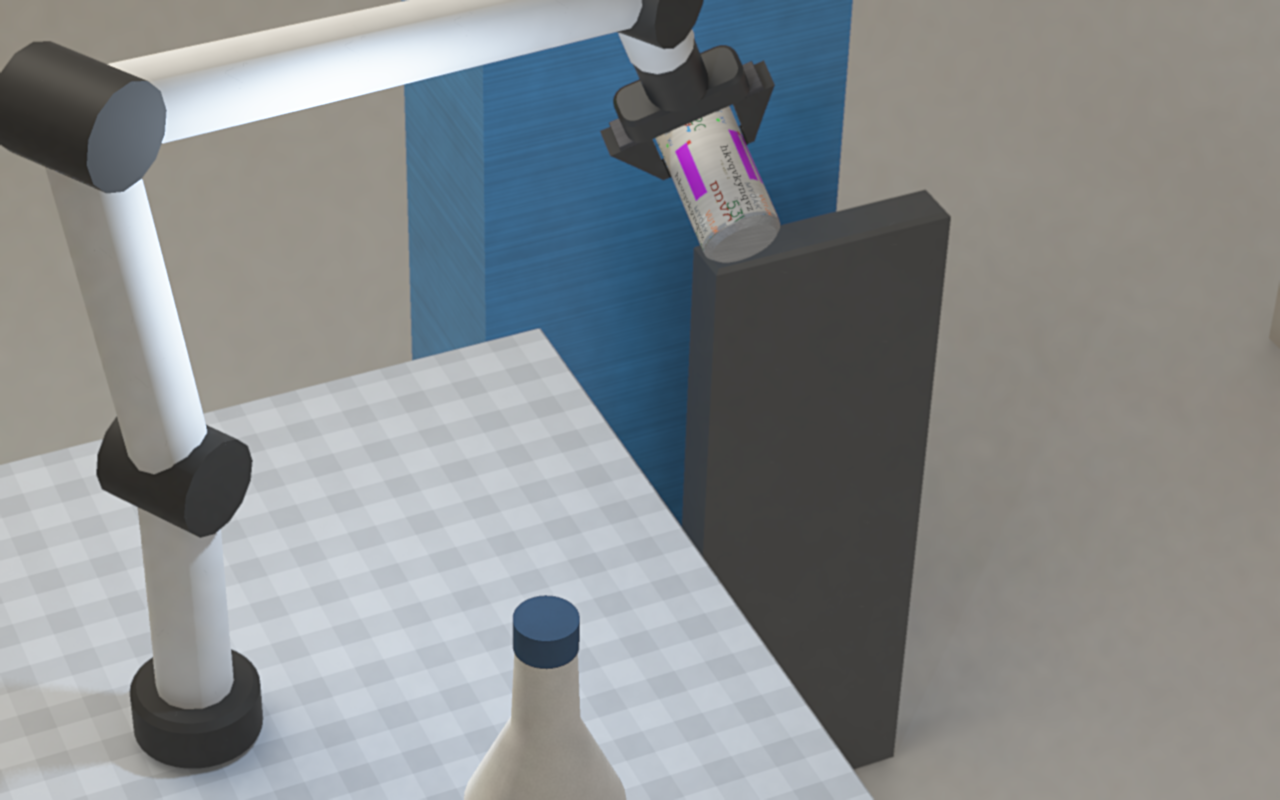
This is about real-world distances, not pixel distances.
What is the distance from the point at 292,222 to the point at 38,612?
78.54 inches

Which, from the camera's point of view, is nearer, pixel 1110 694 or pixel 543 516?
pixel 543 516

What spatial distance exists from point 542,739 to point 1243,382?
2300mm

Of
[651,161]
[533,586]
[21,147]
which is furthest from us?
[651,161]

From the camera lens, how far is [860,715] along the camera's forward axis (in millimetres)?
2964

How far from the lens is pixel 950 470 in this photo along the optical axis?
3388mm

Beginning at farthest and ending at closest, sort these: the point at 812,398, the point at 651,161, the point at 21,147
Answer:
the point at 812,398, the point at 651,161, the point at 21,147

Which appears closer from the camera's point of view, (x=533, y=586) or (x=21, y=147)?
(x=21, y=147)

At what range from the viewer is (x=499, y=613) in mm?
1783

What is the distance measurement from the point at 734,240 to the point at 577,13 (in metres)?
0.31

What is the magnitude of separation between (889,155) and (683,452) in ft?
3.81

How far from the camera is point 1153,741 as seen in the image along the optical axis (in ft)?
10.03

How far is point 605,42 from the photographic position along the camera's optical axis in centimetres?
250.1

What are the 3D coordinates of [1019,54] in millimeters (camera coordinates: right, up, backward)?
(514, 468, -4088)

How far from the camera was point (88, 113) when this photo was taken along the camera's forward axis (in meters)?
1.37

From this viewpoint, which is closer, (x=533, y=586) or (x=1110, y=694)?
(x=533, y=586)

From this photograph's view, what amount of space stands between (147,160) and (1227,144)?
8.892 feet

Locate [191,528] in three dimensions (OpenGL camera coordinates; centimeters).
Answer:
(-23.2, -6.7, -156.3)

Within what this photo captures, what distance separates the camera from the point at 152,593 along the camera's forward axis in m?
1.62

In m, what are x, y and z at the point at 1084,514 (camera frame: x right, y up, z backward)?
(0.491, -0.126, -3.334)

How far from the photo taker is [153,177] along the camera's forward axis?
3.81m

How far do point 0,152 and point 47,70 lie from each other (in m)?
2.52

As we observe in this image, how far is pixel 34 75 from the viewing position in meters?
1.39
